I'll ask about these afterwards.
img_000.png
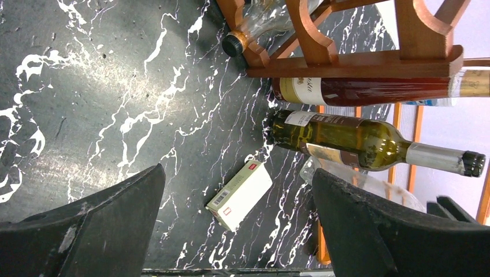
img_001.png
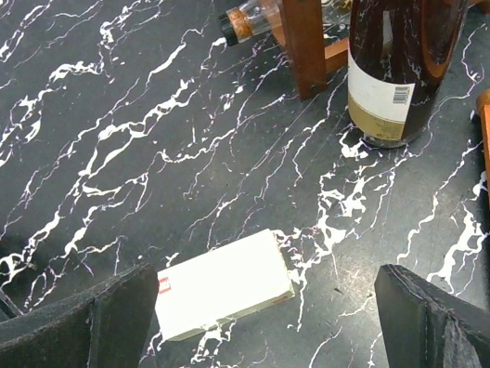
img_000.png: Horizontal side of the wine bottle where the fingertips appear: left
